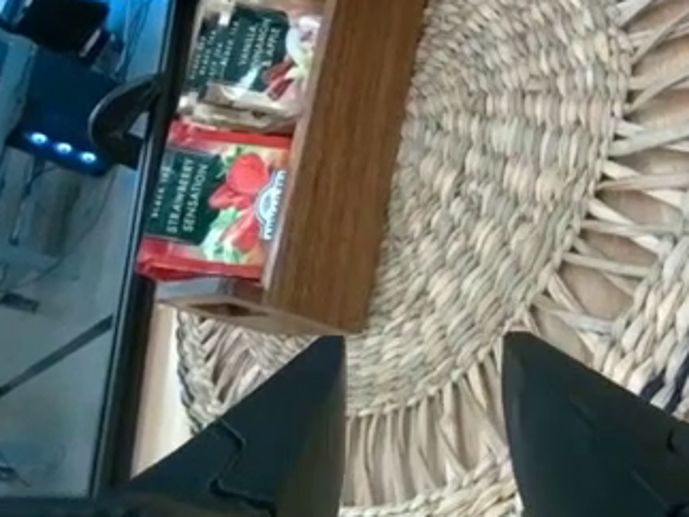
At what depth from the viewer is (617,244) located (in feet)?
0.699

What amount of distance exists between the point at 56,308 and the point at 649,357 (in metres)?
3.563

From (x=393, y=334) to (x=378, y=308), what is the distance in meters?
0.016

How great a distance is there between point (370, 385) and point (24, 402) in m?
3.492

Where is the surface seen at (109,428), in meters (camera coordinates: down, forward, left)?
(0.108, 0.446, 0.149)

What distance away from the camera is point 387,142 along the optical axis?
311mm

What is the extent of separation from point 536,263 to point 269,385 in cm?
16.7

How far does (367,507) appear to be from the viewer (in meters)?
0.261

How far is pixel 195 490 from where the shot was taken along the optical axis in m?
0.061

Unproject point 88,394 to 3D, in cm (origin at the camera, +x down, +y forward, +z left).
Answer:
(54.0, 279.2, 102.1)

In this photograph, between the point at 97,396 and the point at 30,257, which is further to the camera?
the point at 30,257

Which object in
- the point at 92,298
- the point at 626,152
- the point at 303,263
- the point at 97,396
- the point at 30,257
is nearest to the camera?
the point at 626,152

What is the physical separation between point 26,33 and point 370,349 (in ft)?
12.723

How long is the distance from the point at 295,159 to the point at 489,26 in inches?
3.90

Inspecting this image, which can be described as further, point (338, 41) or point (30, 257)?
point (30, 257)

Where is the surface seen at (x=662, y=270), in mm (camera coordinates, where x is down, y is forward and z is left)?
(3, 198, -92)

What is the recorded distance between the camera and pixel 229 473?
0.212 feet

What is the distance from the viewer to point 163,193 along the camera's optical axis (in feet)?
1.017

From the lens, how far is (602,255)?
0.708ft

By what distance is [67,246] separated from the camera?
3.586 meters

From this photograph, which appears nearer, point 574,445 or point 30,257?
point 574,445

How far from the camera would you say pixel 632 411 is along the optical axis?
7.6 centimetres

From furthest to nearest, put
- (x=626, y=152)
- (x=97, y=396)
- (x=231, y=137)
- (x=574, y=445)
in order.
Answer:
(x=97, y=396)
(x=231, y=137)
(x=626, y=152)
(x=574, y=445)
